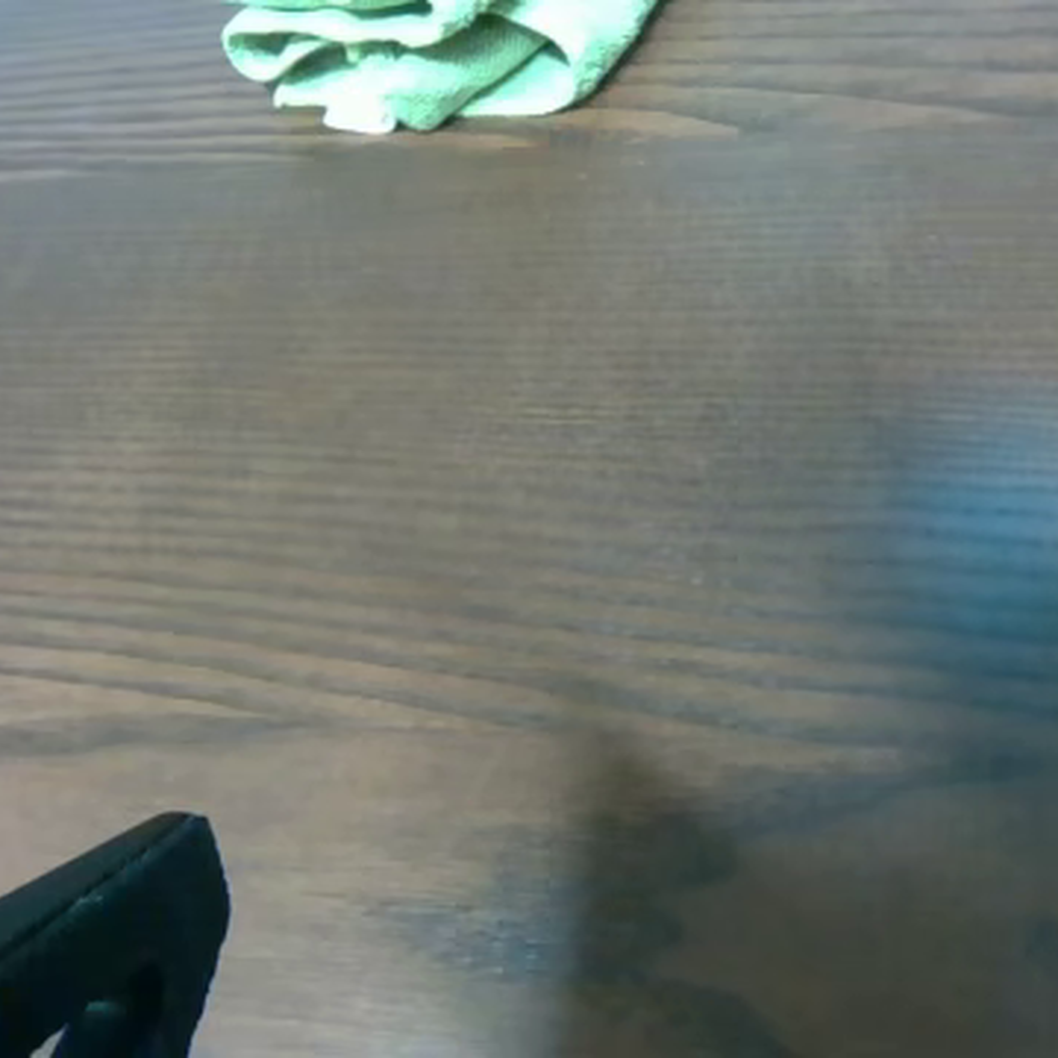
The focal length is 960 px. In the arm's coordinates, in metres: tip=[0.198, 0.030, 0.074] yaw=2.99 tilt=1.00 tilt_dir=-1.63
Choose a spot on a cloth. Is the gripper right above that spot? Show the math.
Cloth: at (398, 63)
Spot straight below the gripper: (711, 970)
Gap right in the picture ≈ -0.085 m
Gap up in the picture ≈ 0.244 m
Picture right, in the arm's axes = (cos(yaw), sin(yaw)) = (cos(2.99), sin(2.99)) = (-0.989, 0.151)
Picture up, in the arm's axes = (-sin(yaw), cos(yaw)) = (-0.151, -0.989)
Move = gap right × picture right + gap up × picture up = -0.085 × (-0.989, 0.151) + 0.244 × (-0.151, -0.989) = (0.047, -0.254) m
Target = tip + move = (0.198, 0.030) + (0.047, -0.254) = (0.245, -0.224) m
Distance to move = √(0.047² + (-0.254)²) = 0.258 m
Lined up (within 0.02 m)? 0.258 ≥ 0.02, so no
